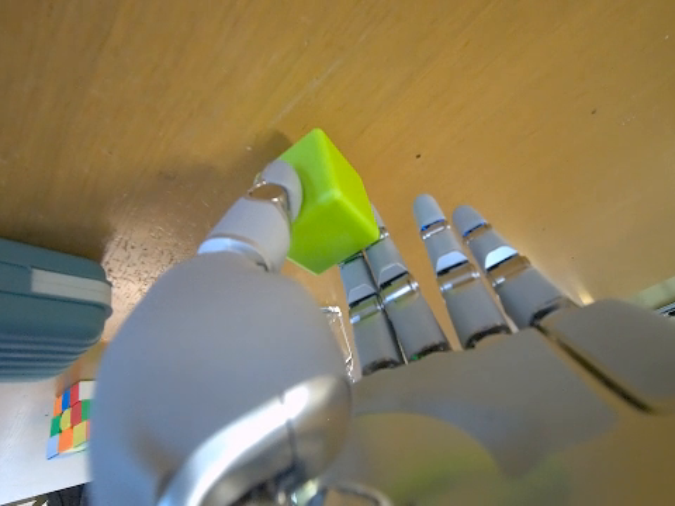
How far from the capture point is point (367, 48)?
13.8 centimetres

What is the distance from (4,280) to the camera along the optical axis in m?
0.150

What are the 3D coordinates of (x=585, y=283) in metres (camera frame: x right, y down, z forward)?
(0.516, 0.058, 0.622)

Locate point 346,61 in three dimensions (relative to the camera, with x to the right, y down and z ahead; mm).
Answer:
(4, -76, 139)

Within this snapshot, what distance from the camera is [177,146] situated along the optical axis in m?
0.151

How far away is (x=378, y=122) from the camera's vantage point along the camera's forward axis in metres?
0.169

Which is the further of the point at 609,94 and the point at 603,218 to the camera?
the point at 603,218

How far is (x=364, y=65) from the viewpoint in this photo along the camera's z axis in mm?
143

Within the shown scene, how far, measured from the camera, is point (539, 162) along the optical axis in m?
0.239

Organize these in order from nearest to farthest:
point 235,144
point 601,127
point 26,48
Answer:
point 26,48 → point 235,144 → point 601,127

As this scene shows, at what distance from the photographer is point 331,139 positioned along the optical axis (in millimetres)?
168

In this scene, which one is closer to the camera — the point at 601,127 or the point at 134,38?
the point at 134,38

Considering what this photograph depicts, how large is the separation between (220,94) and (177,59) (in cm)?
1.8

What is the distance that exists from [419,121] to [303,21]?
0.080 meters

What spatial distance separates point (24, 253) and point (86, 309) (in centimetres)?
3.6

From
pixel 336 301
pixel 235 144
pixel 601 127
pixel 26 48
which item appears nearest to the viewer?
pixel 26 48

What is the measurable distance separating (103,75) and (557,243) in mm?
462

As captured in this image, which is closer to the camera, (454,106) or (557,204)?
(454,106)

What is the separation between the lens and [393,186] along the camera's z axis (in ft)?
0.697

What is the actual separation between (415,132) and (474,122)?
1.52 inches

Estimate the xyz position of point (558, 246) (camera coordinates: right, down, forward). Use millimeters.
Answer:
(295, -7, 402)

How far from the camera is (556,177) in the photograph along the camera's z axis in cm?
26.2
